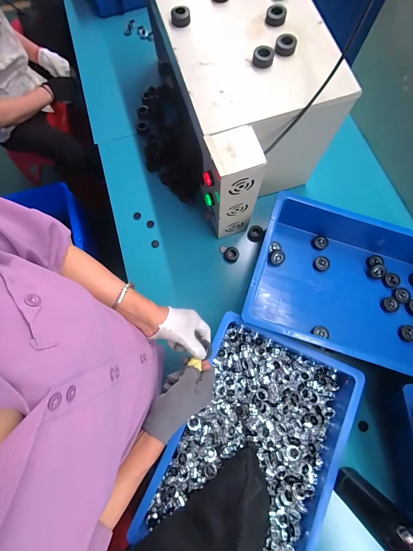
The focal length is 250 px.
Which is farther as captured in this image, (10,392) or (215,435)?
(215,435)

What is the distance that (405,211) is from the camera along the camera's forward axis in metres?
0.75

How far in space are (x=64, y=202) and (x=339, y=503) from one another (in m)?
1.45

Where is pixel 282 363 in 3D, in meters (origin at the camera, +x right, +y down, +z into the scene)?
(0.165, 0.190, 0.547)

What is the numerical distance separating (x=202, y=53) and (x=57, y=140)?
0.60 m

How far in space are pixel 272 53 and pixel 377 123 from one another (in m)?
0.57

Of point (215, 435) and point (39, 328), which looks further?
point (215, 435)

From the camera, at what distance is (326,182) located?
2.439 ft

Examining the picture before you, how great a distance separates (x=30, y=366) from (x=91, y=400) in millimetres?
81

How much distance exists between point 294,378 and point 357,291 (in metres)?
0.28

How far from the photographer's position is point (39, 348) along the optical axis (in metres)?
0.21

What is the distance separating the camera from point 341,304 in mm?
627

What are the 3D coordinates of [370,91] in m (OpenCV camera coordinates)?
(0.489, -0.549, 0.754)

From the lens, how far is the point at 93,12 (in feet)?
2.79

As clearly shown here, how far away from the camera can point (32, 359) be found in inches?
7.72

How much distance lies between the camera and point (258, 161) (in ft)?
1.38

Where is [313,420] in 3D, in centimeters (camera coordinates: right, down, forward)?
(22.4, 30.3, 52.9)

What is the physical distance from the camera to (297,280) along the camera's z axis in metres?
0.64

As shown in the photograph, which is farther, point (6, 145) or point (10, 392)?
point (6, 145)

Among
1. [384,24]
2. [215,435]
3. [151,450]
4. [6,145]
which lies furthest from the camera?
[6,145]

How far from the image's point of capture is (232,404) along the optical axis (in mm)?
534

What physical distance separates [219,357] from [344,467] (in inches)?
13.96

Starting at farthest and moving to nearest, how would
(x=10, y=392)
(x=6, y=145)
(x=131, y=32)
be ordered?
1. (x=6, y=145)
2. (x=131, y=32)
3. (x=10, y=392)
